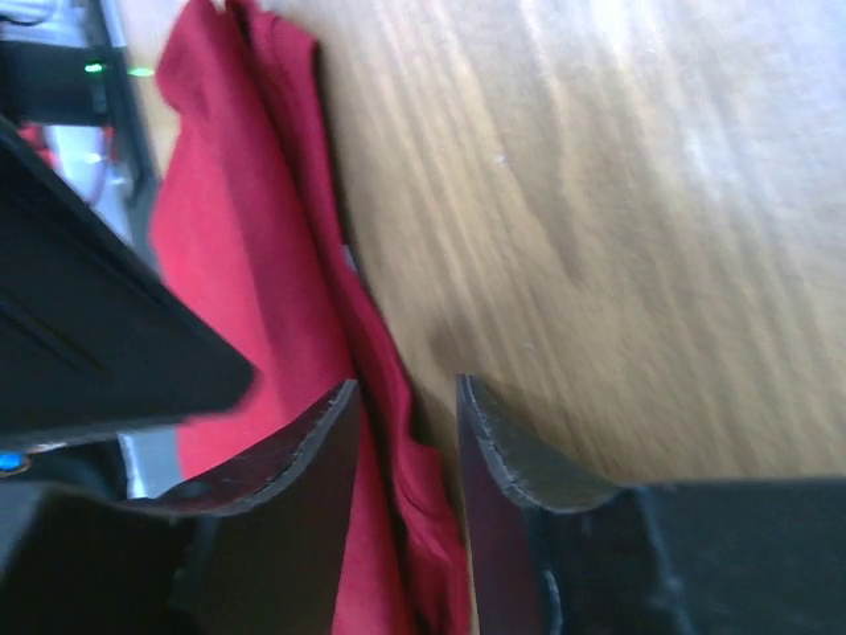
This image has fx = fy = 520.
Estimate depth: the shirt at (225, 263). (Unit: centimetres)
Answer:
~24 centimetres
How far sideways must you move the gripper to be aligned with the shirt at (225, 263), in centimetres?
Answer:
left: 9 centimetres
